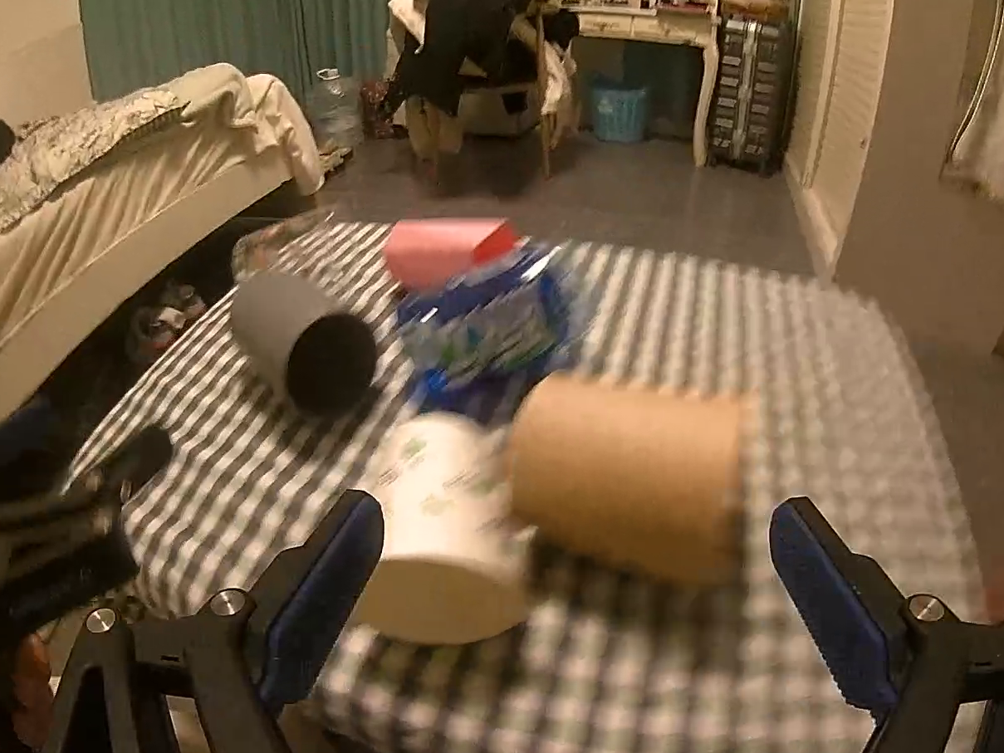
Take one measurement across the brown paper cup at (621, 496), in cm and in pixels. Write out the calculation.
Real span: about 7.6 cm
Edges: (613, 565), (636, 384)
Span in pixels = sqrt((636 - 613)^2 + (565 - 384)^2) = 182 px
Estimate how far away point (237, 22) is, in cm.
215.1
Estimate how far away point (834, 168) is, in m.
1.45
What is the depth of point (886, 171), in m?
1.00
